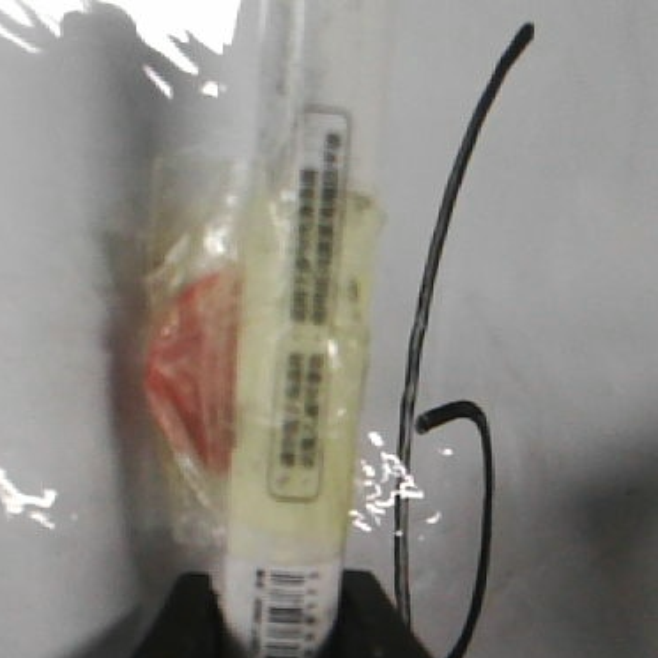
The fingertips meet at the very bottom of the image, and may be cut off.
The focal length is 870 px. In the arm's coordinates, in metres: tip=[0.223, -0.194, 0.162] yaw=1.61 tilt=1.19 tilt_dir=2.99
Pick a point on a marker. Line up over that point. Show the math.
Marker: at (303, 407)
Spot straight below the gripper: (273, 637)
Offset right in the picture ≈ -0.013 m (measured parallel to the ground, though from here the point appears right of the landing spot)
Offset up in the picture ≈ 0.011 m
Picture right, in the arm's axes = (cos(yaw), sin(yaw)) = (cos(1.61), sin(1.61)) = (-0.039, 0.999)
Picture up, in the arm's axes = (-sin(yaw), cos(yaw)) = (-0.999, -0.039)
Move = offset right × picture right + offset up × picture up = -0.013 × (-0.039, 0.999) + 0.011 × (-0.999, -0.039) = (-0.010, -0.013) m
Goal = tip + move = (0.223, -0.194) + (-0.010, -0.013) = (0.213, -0.207) m
Distance to move = √((-0.010)² + (-0.013)²) = 0.016 m
Lined up before moving (within 0.02 m)? 0.016 < 0.02, so yes
